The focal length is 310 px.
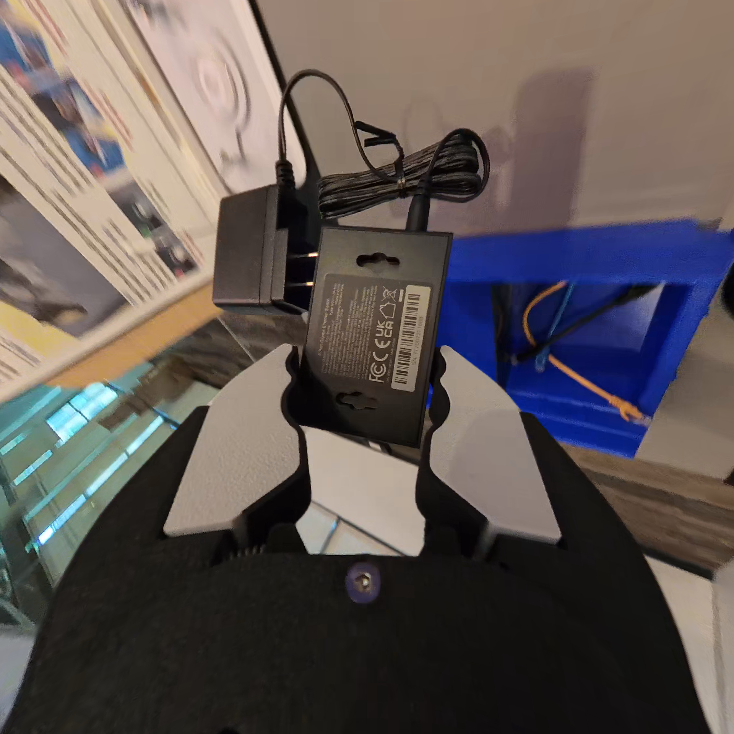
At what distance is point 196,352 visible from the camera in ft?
13.56

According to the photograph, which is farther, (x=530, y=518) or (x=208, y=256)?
(x=208, y=256)

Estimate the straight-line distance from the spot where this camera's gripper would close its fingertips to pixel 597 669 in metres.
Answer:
0.12

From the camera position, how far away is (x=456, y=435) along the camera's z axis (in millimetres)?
83

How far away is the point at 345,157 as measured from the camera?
342 mm

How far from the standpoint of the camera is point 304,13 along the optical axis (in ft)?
0.87

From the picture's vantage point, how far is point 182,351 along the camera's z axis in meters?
4.50

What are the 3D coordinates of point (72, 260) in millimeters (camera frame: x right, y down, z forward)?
(-239, -87, 250)

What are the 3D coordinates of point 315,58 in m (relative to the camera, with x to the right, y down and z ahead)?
(-0.048, -0.287, 0.287)

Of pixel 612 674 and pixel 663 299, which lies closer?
pixel 612 674

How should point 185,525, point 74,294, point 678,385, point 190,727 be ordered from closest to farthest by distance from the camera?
1. point 190,727
2. point 185,525
3. point 74,294
4. point 678,385

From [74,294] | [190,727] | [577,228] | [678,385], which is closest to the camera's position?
[190,727]

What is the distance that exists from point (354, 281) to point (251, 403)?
2.37 inches

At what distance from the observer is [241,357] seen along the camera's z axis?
3.36 m

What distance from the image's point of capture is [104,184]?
0.24m

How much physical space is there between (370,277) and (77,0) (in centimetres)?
28.3

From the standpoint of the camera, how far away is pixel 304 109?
0.33m

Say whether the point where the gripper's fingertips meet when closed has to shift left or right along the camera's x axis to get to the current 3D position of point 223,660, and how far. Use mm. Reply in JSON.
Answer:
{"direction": "left", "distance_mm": 18}

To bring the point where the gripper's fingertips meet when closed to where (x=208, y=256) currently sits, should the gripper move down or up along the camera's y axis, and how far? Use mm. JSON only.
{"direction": "up", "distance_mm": 101}

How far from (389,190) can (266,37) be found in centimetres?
29.8

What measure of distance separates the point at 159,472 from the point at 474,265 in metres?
0.27

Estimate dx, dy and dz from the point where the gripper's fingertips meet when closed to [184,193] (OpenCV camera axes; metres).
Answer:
(-0.160, -0.145, 0.126)

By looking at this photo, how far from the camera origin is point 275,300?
0.427 ft

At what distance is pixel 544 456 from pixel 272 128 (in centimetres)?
43.5

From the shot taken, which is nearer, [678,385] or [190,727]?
[190,727]

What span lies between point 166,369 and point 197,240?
17.758 ft

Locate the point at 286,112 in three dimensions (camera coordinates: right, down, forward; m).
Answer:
(-0.087, -0.275, 0.332)
